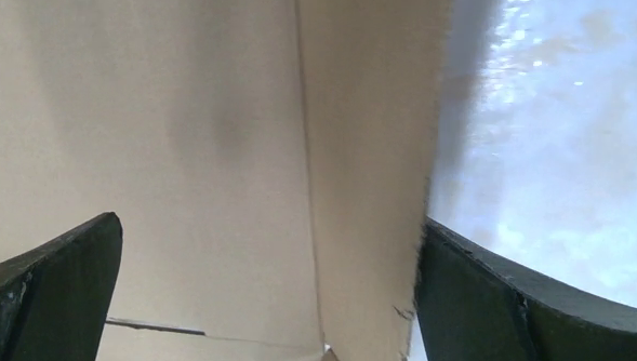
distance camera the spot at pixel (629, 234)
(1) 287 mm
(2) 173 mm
(2) 173 mm
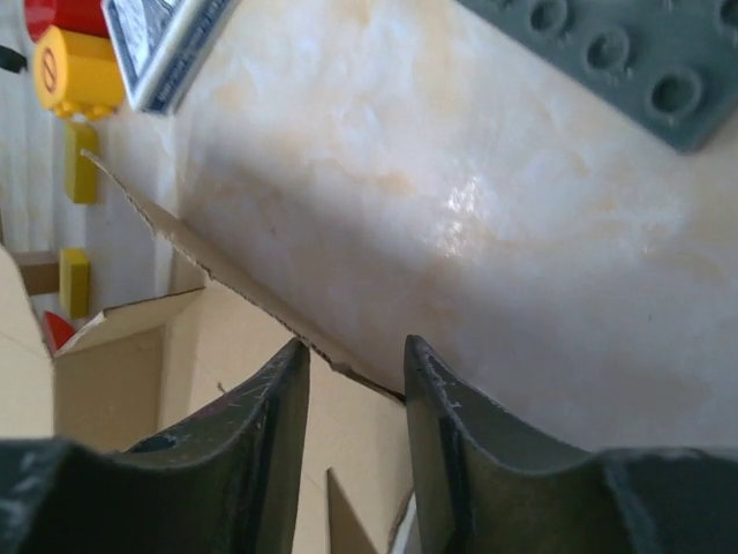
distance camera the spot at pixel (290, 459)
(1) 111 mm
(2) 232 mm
(1) 111 mm
